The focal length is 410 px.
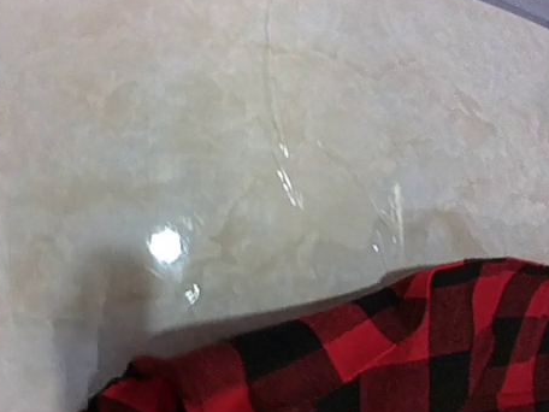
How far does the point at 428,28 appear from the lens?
0.291 metres

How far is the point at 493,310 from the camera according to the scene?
10.18 inches

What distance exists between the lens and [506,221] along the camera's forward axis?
0.287 m

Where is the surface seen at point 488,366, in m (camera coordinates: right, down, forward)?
(0.157, 0.112, 0.255)

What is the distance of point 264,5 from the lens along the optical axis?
0.810ft

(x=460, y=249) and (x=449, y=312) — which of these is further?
(x=460, y=249)

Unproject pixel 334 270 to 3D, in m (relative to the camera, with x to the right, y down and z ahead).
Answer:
(0.035, 0.037, 0.234)

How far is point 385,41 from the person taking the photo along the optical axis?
0.273m

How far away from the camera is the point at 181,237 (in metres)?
0.209

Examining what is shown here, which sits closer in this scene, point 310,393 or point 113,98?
point 310,393

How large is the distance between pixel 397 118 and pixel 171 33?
155 millimetres

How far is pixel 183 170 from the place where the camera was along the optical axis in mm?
215

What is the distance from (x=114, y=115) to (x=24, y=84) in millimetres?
58

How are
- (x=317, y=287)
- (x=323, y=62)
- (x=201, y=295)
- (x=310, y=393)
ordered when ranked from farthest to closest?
(x=323, y=62) > (x=317, y=287) > (x=201, y=295) > (x=310, y=393)

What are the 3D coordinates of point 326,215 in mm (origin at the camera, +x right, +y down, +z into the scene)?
(30, 5, 237)

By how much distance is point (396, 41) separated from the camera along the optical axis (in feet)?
0.908

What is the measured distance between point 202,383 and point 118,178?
4.41 inches

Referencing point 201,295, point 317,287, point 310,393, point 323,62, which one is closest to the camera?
point 310,393

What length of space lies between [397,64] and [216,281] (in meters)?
0.194

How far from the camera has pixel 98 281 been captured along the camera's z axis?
19.2 cm

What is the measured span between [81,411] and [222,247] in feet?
0.385

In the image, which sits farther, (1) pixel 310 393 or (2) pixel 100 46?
(2) pixel 100 46

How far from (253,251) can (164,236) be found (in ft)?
0.159
